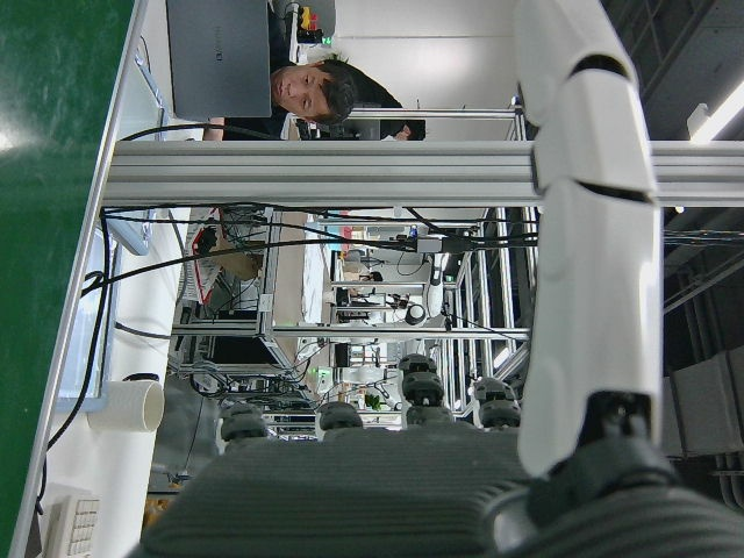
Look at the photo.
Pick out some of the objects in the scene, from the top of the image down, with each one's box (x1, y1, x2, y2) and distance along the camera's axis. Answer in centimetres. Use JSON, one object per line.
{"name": "gray laptop", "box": [166, 0, 271, 121], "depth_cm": 118.6}
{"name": "white paper roll", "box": [87, 380, 164, 432], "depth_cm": 87.9}

